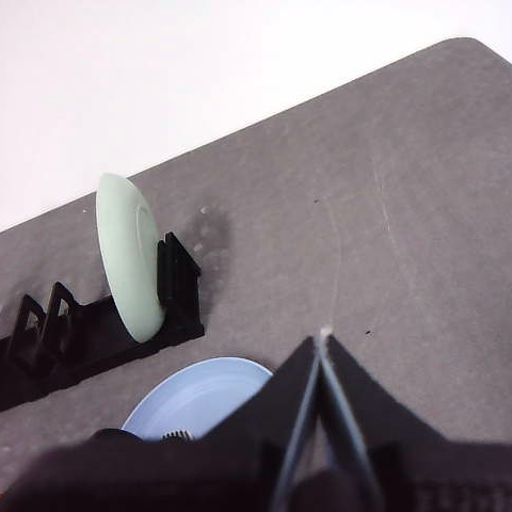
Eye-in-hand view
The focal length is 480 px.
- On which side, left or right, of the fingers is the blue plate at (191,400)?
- Left.
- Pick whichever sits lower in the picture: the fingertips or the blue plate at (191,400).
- The blue plate at (191,400).
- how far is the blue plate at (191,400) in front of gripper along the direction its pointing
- Roughly 316 millimetres.
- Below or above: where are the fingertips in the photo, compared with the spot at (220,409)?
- Above.
